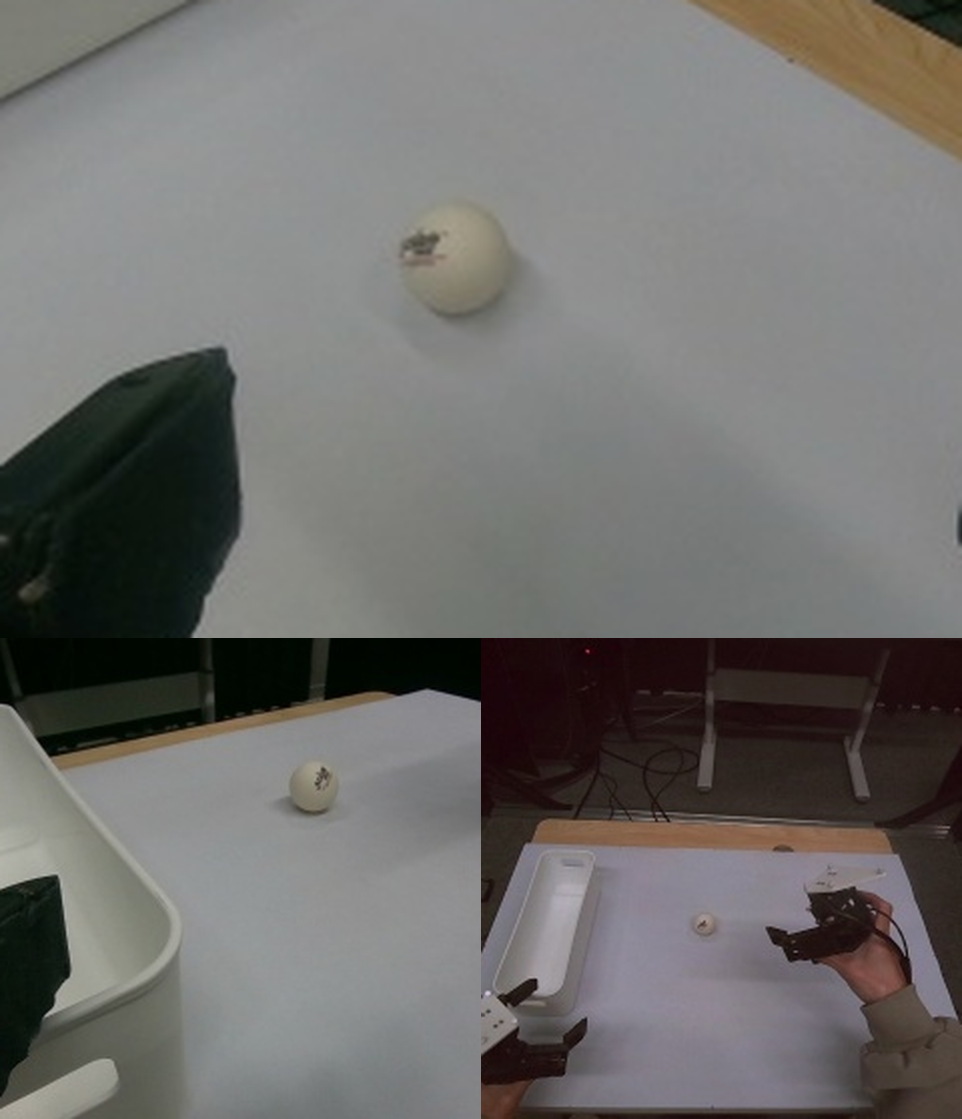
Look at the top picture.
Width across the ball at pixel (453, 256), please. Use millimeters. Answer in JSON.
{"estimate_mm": 38}
